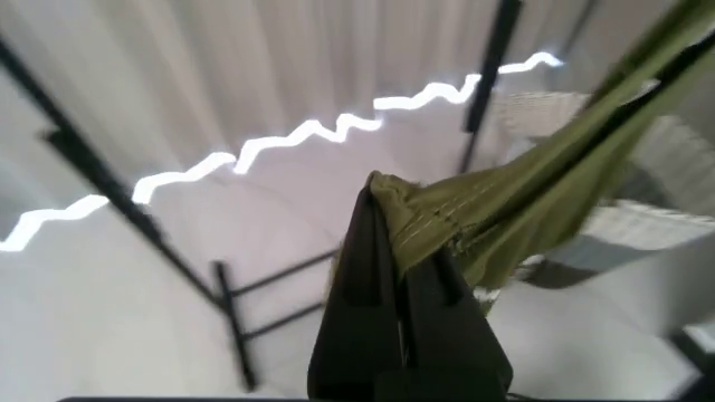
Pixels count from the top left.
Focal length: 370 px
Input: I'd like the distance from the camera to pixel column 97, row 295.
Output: 110 cm.
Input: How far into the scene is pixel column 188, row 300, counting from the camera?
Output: 108 cm.
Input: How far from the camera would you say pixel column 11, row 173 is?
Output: 110 cm.
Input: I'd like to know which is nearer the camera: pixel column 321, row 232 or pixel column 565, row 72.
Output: Pixel column 321, row 232.
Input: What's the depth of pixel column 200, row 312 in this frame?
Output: 106 cm.
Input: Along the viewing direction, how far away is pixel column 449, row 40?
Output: 146 cm.
